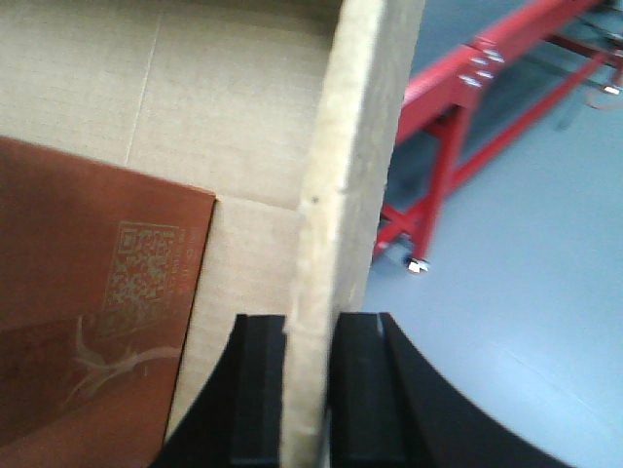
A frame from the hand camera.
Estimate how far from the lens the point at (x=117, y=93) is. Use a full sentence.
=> The point at (x=117, y=93) is at a depth of 29cm.
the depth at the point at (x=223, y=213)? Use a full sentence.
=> The point at (x=223, y=213) sits 26cm from the camera.
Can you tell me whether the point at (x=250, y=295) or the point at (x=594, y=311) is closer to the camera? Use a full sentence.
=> Between the point at (x=250, y=295) and the point at (x=594, y=311), the one more in the foreground is the point at (x=250, y=295).
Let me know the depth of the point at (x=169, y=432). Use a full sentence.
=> The camera is separated from the point at (x=169, y=432) by 27cm.
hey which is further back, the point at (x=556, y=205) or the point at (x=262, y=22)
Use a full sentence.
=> Ranking the point at (x=556, y=205) and the point at (x=262, y=22) by depth, the farther comes out as the point at (x=556, y=205).
